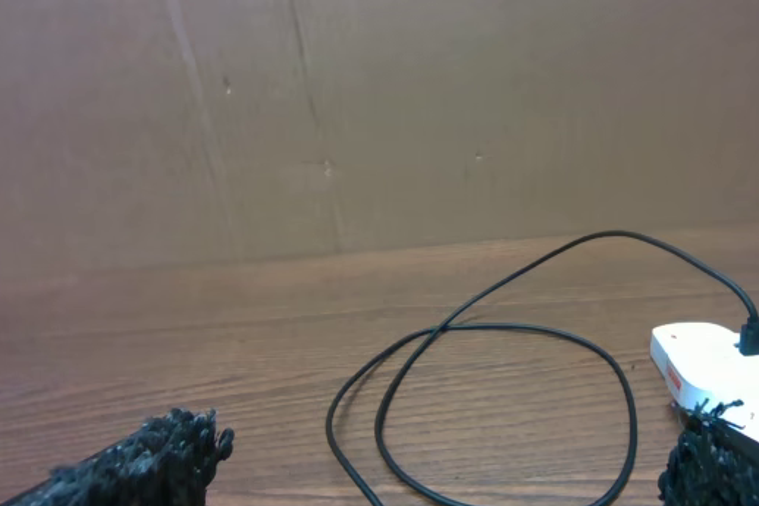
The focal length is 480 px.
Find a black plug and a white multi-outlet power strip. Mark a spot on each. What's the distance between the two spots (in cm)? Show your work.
Black plug: at (752, 345), depth ~ 29.2 cm
White multi-outlet power strip: at (712, 376), depth ~ 28.9 cm
Difference in the image plane ~ 3.2 cm
Depth difference = 29.2 - 28.9 = 0.3 cm
Total distance = sqrt(difference in the image plane**2 + depth difference**2) = sqrt(3.2**2 + 0.3**2) = 3.2 cm
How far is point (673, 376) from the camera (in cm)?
31.6
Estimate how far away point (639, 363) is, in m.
0.387
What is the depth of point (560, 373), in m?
0.386
